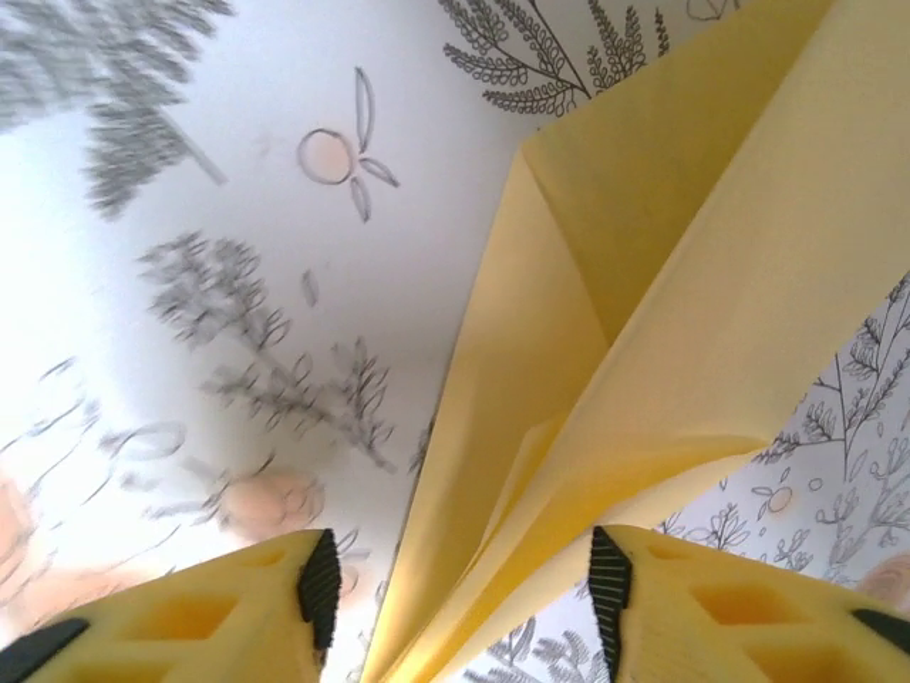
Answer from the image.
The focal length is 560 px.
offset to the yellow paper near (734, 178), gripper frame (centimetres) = right 5.5, then up 5.4, then forward 4.6
